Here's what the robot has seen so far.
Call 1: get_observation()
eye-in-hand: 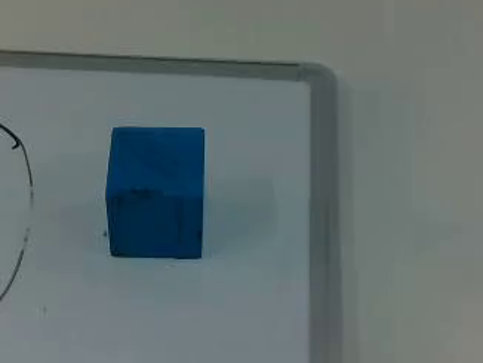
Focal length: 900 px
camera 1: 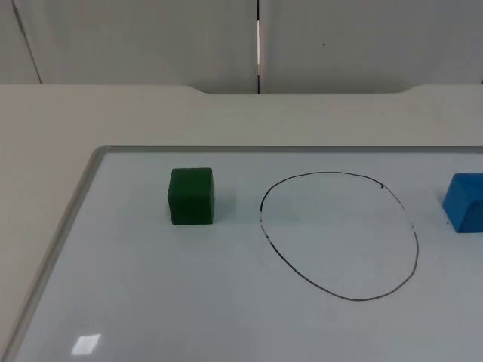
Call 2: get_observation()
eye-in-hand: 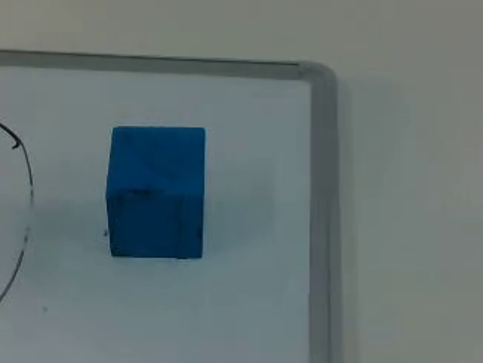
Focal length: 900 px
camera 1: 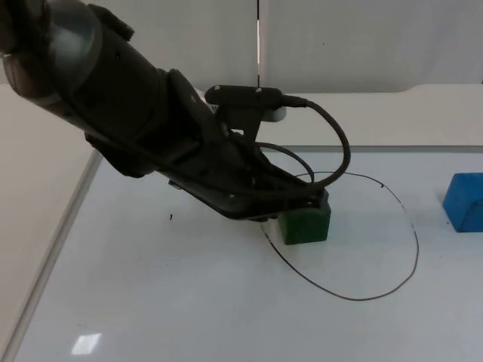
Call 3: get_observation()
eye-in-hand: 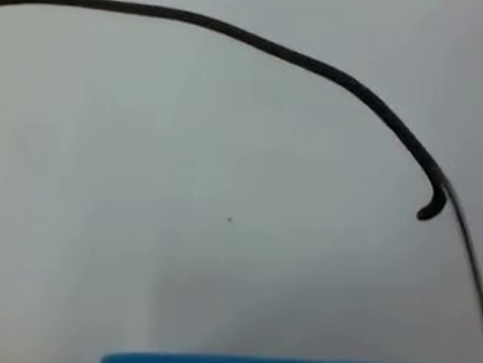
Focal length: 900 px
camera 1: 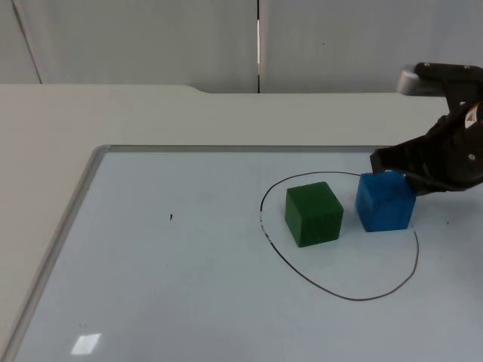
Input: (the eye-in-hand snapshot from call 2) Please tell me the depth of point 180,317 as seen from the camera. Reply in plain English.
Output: Point 180,317 appears at a camera distance of 44.5 cm.
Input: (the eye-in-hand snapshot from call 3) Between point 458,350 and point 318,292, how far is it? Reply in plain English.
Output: Point 458,350 lies at a distance from point 318,292 of about 2.6 cm.
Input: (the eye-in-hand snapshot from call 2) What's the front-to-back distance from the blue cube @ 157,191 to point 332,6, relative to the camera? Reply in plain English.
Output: The depth gap between the blue cube @ 157,191 and the farther point 332,6 is 20.7 cm.
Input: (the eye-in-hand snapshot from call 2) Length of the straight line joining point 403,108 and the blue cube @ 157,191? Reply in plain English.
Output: From point 403,108 to the blue cube @ 157,191 it is 19.7 cm.
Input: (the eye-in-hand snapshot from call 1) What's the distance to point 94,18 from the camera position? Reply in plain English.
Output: The image puts point 94,18 at a depth of 63.0 cm.
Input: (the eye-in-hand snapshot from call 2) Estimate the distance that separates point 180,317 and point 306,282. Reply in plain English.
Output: Point 180,317 and point 306,282 are 6.9 cm apart.
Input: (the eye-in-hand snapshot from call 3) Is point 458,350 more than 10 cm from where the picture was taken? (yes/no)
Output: yes
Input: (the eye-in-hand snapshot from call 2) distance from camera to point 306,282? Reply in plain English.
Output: The distance between the lens and point 306,282 is 46.4 cm.
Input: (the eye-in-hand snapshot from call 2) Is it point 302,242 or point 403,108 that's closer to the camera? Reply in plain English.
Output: Comparing point 302,242 with point 403,108, the nearer to the camera is point 302,242.
